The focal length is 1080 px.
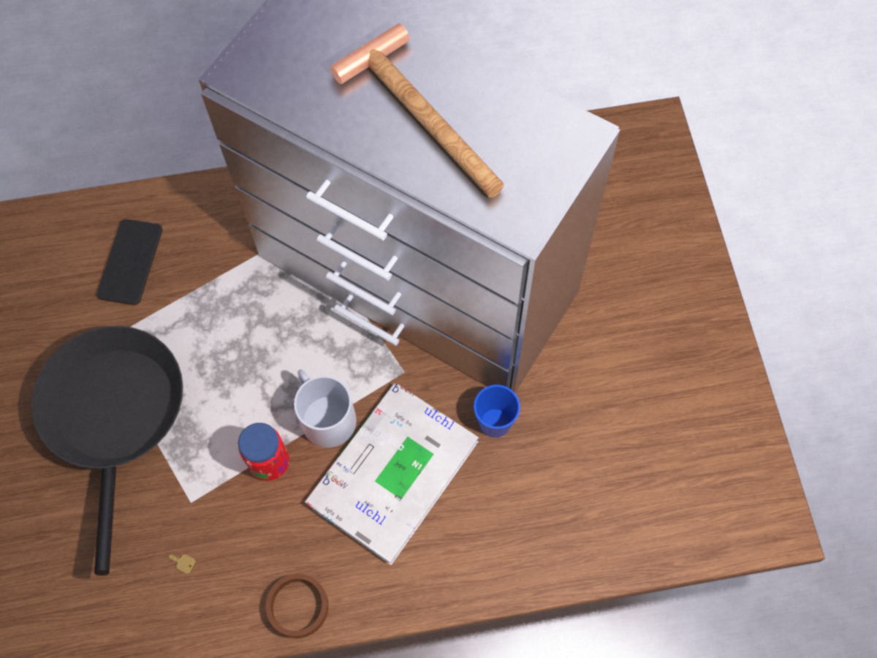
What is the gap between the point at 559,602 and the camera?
1617 mm

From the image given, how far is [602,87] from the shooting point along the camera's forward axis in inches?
110.69

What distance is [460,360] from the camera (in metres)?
1.712

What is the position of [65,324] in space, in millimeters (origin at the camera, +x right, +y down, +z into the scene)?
(-626, -7, 1805)

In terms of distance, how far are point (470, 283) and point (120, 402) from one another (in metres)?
0.663

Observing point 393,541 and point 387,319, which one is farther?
point 387,319

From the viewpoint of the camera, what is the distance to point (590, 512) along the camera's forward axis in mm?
1670

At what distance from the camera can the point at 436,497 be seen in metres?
1.672

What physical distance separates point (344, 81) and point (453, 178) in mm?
199

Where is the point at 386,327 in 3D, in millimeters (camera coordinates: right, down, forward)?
(-85, -3, 1780)

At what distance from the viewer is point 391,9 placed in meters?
2.919

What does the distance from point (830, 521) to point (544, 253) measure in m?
1.355

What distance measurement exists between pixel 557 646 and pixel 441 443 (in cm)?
78.7

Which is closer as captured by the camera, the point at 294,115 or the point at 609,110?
the point at 294,115

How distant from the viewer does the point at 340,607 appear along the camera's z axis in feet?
5.306

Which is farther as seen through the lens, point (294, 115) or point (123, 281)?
point (123, 281)

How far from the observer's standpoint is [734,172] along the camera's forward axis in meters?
2.706

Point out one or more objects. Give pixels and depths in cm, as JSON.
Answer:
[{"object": "mug", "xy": [324, 410], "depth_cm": 173.5}]
